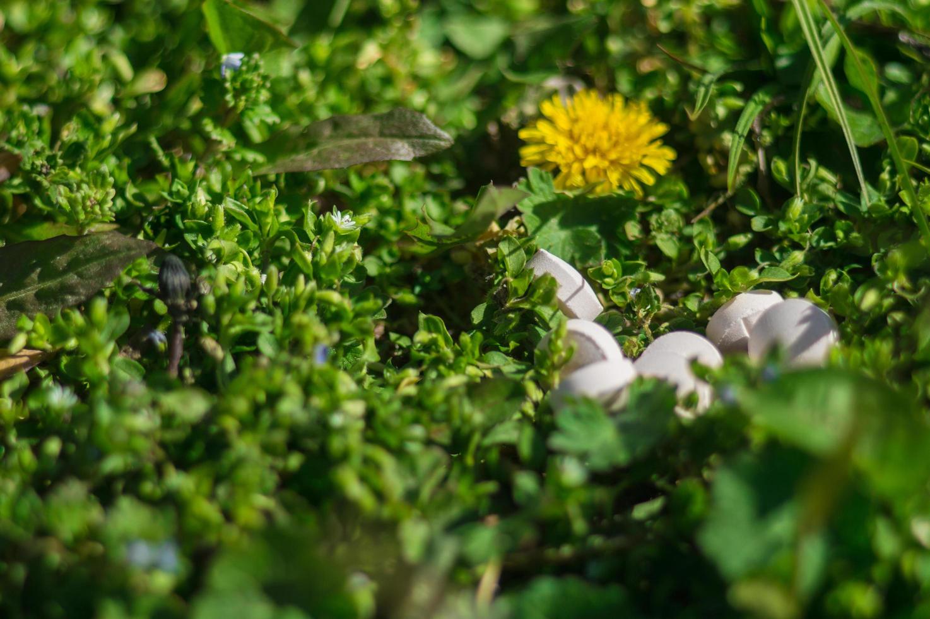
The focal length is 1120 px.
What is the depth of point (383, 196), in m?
0.28
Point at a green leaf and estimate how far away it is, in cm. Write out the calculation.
Position in the image: (355, 141)
Edge pixels: (268, 151), (445, 132)
Span in the image = sqrt((445 - 268)^2 + (151 - 132)^2) = 178 px
Actual span: about 4.4 cm
Depth = focal length * actual span / span in the image = 1120 * 4.4 / 178 = 27.7 cm
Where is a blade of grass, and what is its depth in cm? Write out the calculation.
Position in the image: (802, 123)
Edge pixels: (797, 196), (812, 62)
Span in the image = sqrt((812 - 797)^2 + (196 - 62)^2) = 135 px
Actual span: about 3.3 cm
Depth = focal length * actual span / span in the image = 1120 * 3.3 / 135 = 27.4 cm
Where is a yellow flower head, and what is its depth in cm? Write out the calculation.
Position in the image: (598, 143)
Edge pixels: (520, 134), (674, 153)
Span in the image = sqrt((674 - 520)^2 + (153 - 134)^2) = 155 px
Actual span: about 3.9 cm
Depth = focal length * actual span / span in the image = 1120 * 3.9 / 155 = 28.2 cm
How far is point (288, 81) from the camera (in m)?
0.29
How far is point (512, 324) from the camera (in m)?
0.25
